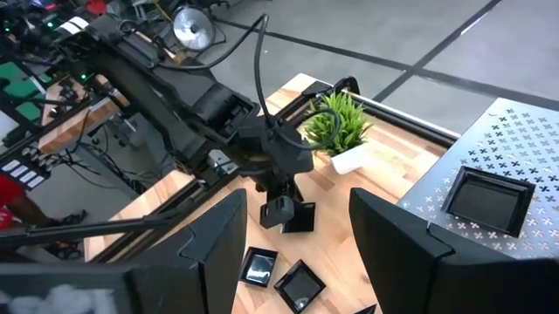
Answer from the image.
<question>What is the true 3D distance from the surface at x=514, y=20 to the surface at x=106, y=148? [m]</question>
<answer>Close to 3.41 m.</answer>
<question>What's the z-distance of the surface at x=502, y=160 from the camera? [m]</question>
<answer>That's 0.31 m.</answer>
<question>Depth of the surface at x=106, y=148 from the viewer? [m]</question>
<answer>That's 2.62 m.</answer>
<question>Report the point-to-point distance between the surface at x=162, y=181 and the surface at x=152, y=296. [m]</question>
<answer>About 0.79 m, straight-line.</answer>
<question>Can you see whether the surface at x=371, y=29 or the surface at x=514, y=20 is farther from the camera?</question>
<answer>That's the surface at x=371, y=29.</answer>
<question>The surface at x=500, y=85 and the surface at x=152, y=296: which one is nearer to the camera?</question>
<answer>Looks like the surface at x=152, y=296.</answer>
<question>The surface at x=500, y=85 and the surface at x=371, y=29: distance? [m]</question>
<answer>roughly 1.28 m</answer>
